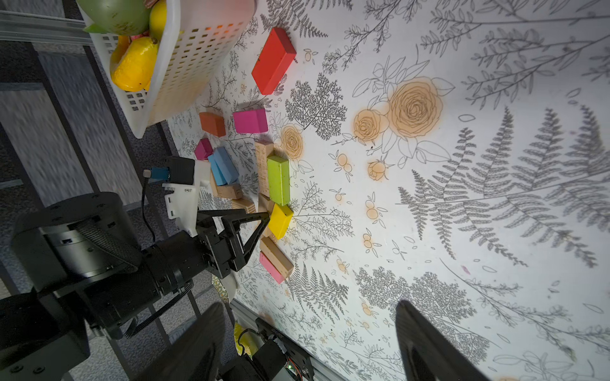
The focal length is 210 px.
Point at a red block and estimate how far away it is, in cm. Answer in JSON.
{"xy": [278, 53], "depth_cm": 22.0}
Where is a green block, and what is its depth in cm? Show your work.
Location: (278, 167)
Opposite edges: (278, 156), (278, 204)
Span in the image = 204 - 156 = 48 px
Actual span: about 6.4 cm
Depth = focal length * actual span / span in the image = 210 * 6.4 / 48 = 28.0 cm
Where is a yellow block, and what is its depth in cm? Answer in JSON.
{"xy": [282, 213], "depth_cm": 31.0}
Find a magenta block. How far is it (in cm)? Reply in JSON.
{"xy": [251, 121], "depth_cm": 28.9}
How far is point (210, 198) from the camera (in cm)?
52.6
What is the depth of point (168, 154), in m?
0.628
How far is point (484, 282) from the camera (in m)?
0.171
